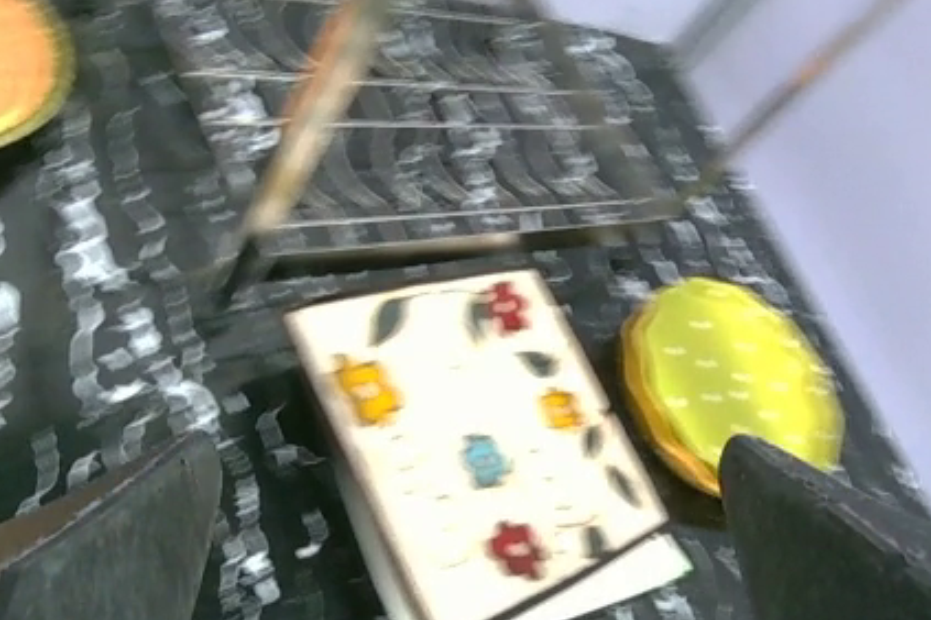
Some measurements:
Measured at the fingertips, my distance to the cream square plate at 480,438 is 383mm.
